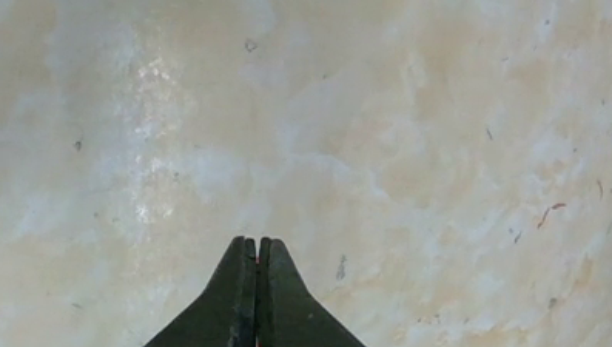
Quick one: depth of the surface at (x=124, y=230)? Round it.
Roughly 21 centimeters.
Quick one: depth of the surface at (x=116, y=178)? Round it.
Roughly 20 centimeters.
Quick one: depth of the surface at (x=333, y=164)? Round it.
Roughly 25 centimeters.
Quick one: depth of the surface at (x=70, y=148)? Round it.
Roughly 19 centimeters.
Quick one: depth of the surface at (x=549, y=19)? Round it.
Roughly 30 centimeters.
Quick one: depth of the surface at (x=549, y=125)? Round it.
Roughly 32 centimeters.
